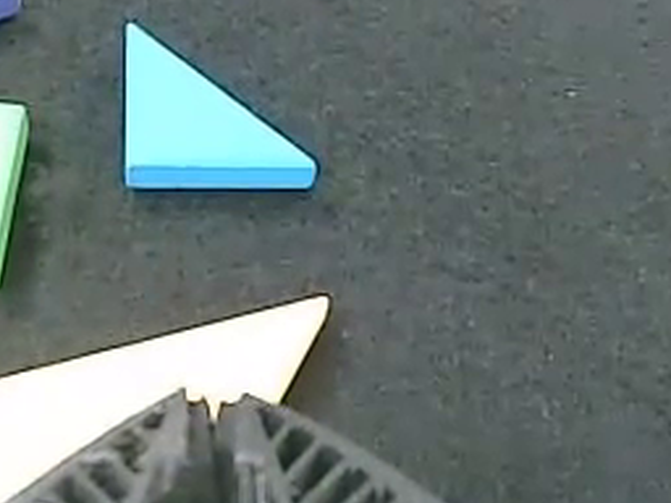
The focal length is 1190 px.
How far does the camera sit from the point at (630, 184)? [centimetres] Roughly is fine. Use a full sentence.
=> From where the picture was taken, the point at (630, 184) is about 23 centimetres away.
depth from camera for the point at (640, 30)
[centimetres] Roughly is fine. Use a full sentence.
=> The distance between the lens and the point at (640, 30) is 25 centimetres.
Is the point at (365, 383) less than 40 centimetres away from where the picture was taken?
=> Yes.
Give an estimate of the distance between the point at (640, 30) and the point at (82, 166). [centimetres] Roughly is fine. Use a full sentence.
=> A straight line from the point at (640, 30) to the point at (82, 166) would be 12 centimetres long.
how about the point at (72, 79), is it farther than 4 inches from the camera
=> Yes.
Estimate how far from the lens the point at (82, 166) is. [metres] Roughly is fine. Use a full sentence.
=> In camera coordinates, the point at (82, 166) has a depth of 0.21 metres.
